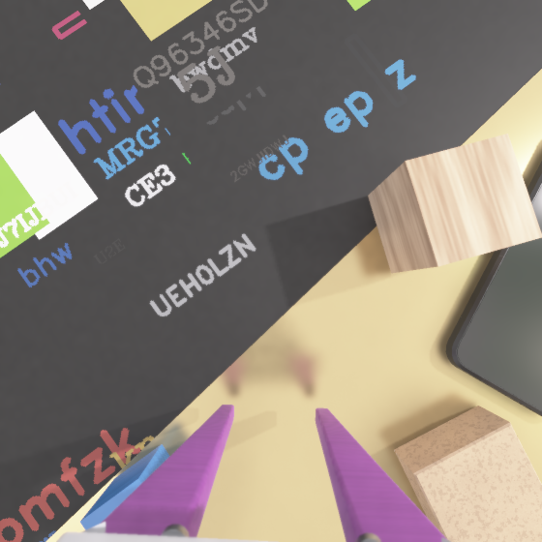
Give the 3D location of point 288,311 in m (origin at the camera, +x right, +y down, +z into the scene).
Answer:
(0.010, 0.021, 0.161)

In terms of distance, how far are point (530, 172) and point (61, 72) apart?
26.7 cm

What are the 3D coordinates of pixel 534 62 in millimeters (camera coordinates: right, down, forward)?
(152, -120, 174)

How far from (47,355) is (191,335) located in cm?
7.4

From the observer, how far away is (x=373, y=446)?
157 mm

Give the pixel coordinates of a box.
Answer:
(475, 480)

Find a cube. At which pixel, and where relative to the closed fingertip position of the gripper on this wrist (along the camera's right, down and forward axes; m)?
[453,206], offset (0.071, -0.092, -0.020)

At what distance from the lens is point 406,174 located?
0.124 metres

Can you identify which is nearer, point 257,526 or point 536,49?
point 257,526

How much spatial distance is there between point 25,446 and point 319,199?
19.9 centimetres

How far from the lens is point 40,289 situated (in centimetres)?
15.9

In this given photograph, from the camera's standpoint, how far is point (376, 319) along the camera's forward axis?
6.38 inches

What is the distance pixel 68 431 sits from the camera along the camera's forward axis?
155 mm

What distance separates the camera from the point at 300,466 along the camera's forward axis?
0.512ft

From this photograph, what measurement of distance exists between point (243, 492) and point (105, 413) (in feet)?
0.266

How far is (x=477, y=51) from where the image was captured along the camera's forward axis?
0.174 metres

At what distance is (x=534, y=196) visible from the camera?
160 millimetres
